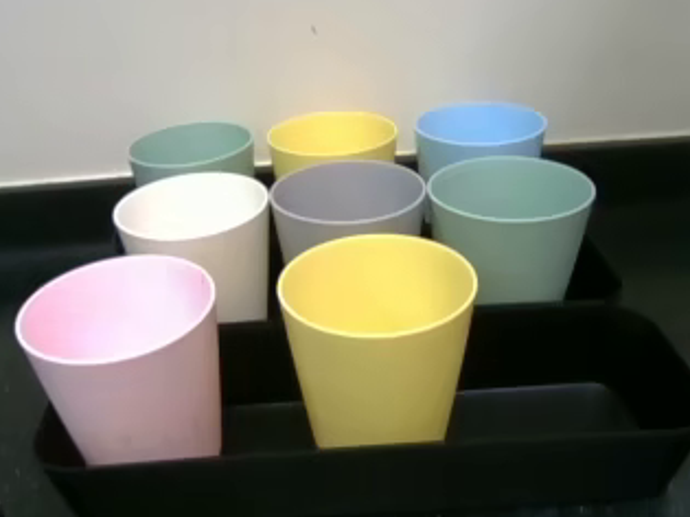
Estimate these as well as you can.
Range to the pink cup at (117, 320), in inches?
12.6 in

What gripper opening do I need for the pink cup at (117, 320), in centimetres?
7.1 cm

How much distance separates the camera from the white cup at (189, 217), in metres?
0.395 m

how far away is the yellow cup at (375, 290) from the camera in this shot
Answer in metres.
0.317 m

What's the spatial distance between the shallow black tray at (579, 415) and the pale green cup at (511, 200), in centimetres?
13.1 cm

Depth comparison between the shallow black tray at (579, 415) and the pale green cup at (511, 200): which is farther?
the pale green cup

